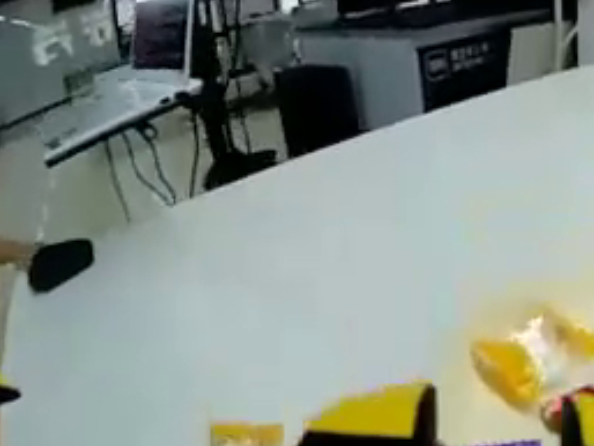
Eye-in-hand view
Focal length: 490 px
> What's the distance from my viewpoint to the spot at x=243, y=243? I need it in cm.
Estimated at 52.0cm.
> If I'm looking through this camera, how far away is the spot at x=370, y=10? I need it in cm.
Somewhere near 272.5cm.
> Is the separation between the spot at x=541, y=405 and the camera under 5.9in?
no
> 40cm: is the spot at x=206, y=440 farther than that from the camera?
no
